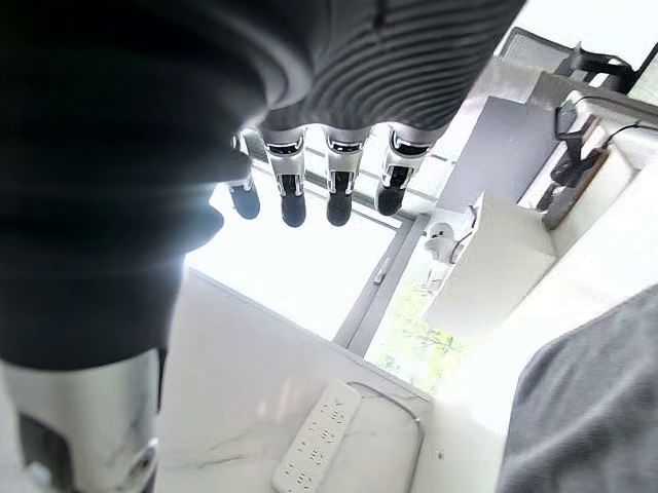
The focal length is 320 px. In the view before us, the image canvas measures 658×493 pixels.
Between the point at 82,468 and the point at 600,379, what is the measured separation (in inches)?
13.85

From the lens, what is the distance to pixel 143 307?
6.2 centimetres

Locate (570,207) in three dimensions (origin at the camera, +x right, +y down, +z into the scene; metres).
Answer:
(0.516, -0.114, 0.649)

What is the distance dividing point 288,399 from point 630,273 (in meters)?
0.576

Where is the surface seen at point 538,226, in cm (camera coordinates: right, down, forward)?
(47.9, -8.2, 69.0)

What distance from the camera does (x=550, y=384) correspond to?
324 mm

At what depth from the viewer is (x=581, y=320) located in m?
0.334

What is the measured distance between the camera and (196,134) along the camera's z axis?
57 mm

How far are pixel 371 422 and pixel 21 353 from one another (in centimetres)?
71.5

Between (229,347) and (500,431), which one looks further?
(229,347)

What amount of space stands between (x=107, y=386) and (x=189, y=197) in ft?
0.127

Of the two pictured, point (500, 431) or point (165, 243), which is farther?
point (500, 431)

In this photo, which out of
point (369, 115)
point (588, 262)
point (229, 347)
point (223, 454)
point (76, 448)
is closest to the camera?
point (76, 448)

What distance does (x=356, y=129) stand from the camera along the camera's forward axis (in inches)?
4.36

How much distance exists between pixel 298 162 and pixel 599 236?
16.39 inches

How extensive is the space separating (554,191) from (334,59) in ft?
2.836

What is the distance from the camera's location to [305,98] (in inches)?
3.50

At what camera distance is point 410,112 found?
0.093 metres

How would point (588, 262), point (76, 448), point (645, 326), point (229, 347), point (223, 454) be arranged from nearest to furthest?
point (76, 448) < point (645, 326) < point (588, 262) < point (223, 454) < point (229, 347)

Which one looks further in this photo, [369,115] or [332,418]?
[332,418]

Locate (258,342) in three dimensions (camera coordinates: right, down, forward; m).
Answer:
(-0.126, 0.180, 0.748)

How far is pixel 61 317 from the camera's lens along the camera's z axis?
53mm

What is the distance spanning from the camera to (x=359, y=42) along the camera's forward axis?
0.234ft
